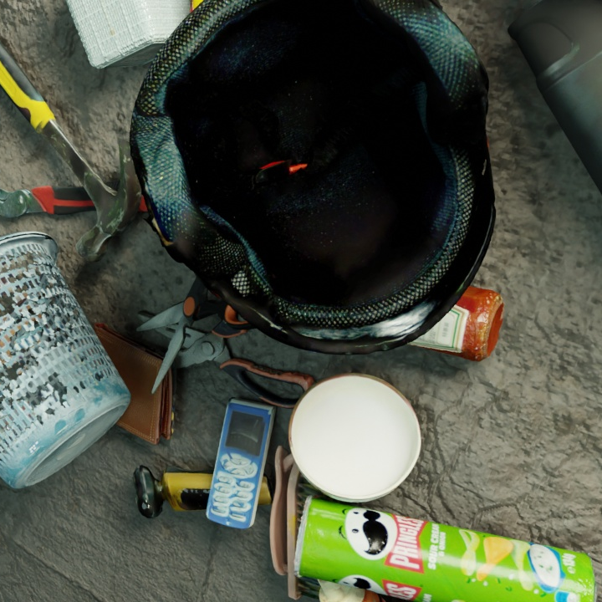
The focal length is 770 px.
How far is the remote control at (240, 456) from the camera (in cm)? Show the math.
Edge pixels: (253, 401), (228, 526)
Physical size across the view ≈ 12.7 cm
Apparent size = √((253 − 228)² + (526 − 401)²) = 127 px
Distance = focal length × physical size ÷ apparent size = 770 × 12.7 ÷ 127 = 77.0 cm
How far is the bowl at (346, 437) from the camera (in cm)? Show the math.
Edge pixels: (288, 437), (422, 437)
Physical size across the view ≈ 12.0 cm
Apparent size = 422 − 288 = 134 px
Distance = focal length × physical size ÷ apparent size = 770 × 12.0 ÷ 134 = 69.0 cm
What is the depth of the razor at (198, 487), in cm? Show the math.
Edge pixels: (136, 491), (270, 492)
Physical size across the view ≈ 14.3 cm
Apparent size = √((270 − 136)² + (492 − 491)²) = 134 px
Distance = focal length × physical size ÷ apparent size = 770 × 14.3 ÷ 134 = 82.2 cm
